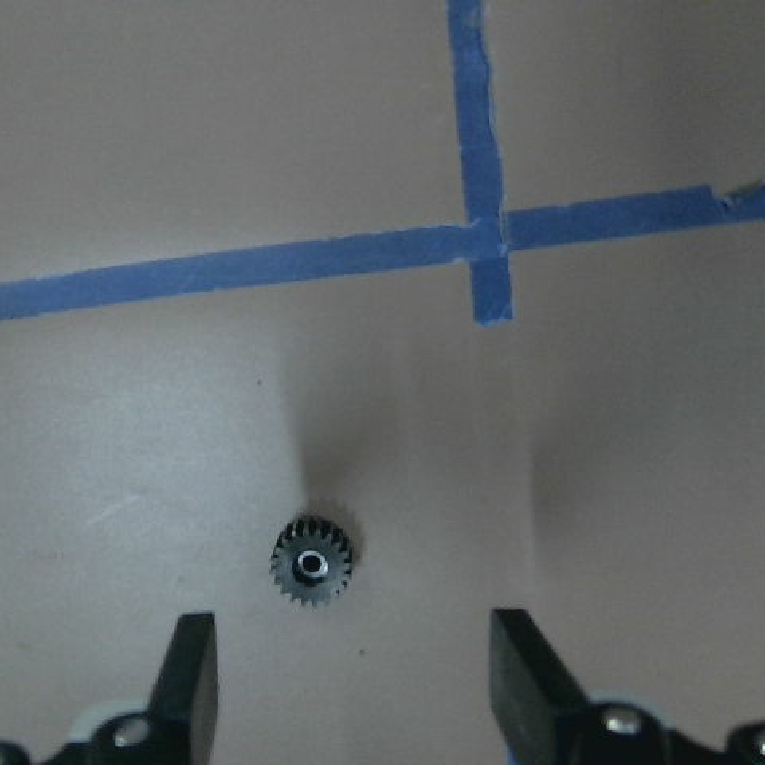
Q: Need depth of the bearing gear near column 313, row 553 from the camera.
1: 41 centimeters
2: 83 centimeters
3: 171 centimeters
4: 20 centimeters
A: 4
